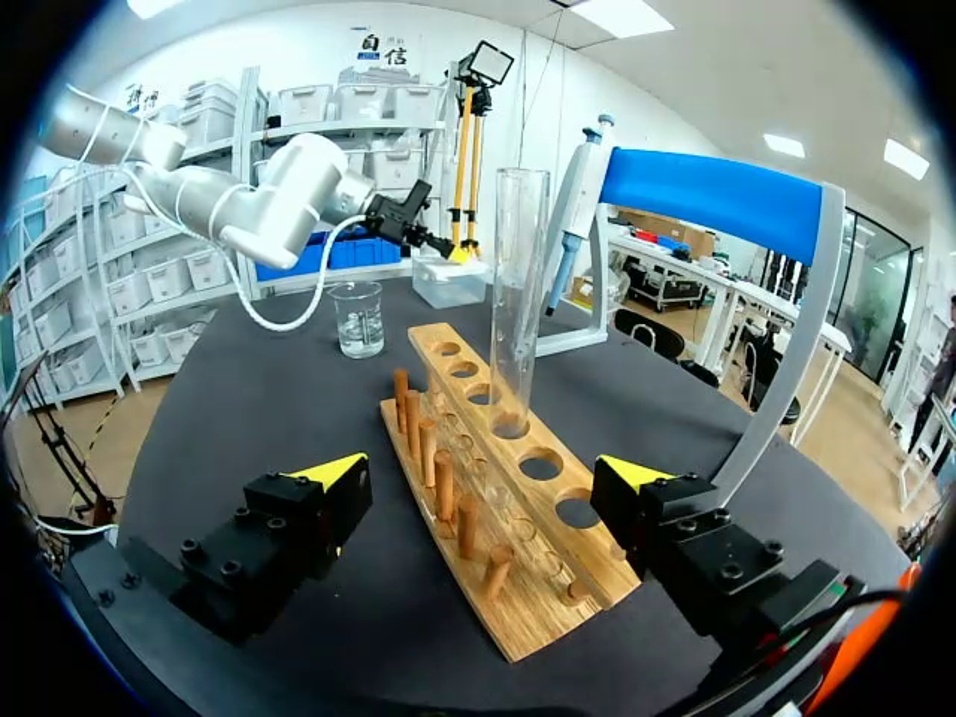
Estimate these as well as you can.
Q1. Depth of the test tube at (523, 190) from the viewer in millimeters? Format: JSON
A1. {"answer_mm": 103}

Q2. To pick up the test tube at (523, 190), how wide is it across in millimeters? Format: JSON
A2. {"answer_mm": 19}

